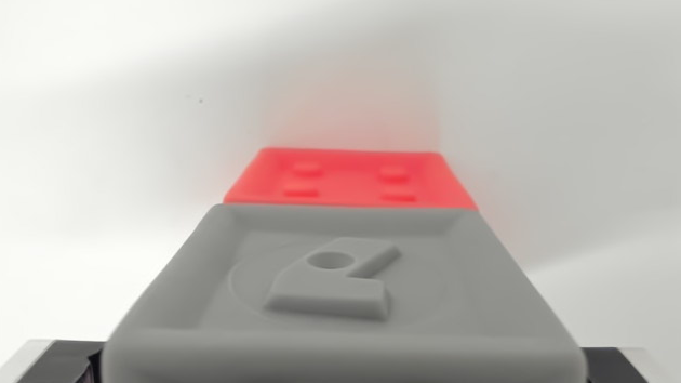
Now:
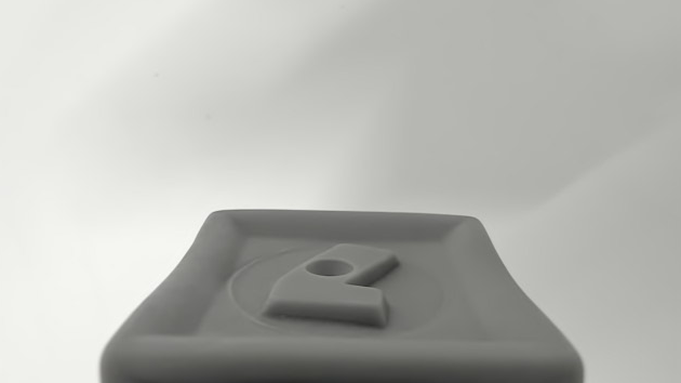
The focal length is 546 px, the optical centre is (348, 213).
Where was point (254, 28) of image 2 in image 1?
out of view
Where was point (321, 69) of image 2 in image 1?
out of view
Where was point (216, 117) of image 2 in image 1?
out of view
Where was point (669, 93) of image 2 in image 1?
out of view
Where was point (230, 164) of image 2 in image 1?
out of view
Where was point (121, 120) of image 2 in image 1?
out of view
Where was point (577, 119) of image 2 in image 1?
out of view
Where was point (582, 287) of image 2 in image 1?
out of view
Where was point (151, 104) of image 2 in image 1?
out of view
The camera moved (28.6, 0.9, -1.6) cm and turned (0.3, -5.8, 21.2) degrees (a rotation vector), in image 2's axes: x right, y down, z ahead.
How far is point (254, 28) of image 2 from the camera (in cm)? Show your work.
Match in image 1: out of view, so can't triangulate
Estimated depth ≈ 17.2 cm
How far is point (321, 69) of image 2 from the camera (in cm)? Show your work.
Match in image 1: out of view, so can't triangulate
Estimated depth ≈ 17.6 cm
